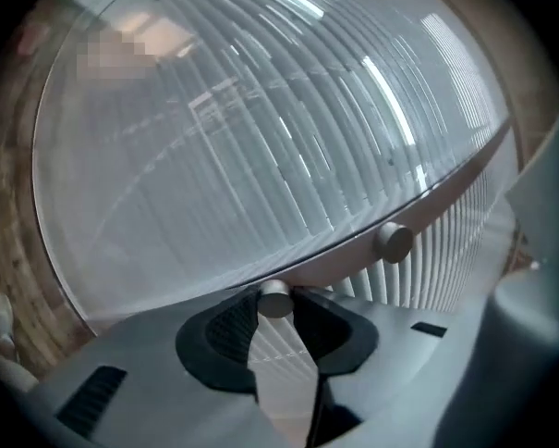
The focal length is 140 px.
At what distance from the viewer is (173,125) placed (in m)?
0.108

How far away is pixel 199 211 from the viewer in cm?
13.7

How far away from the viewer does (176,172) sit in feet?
0.391

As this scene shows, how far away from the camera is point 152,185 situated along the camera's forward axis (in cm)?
12.3

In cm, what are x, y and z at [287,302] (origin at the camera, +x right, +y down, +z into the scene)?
(0.6, 5.7, 9.4)

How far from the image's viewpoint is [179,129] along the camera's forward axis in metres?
0.111

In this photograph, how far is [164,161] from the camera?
0.119 m

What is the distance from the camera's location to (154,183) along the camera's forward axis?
123 millimetres

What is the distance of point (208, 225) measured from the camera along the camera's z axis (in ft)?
0.475

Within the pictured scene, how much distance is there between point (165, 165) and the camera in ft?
0.393
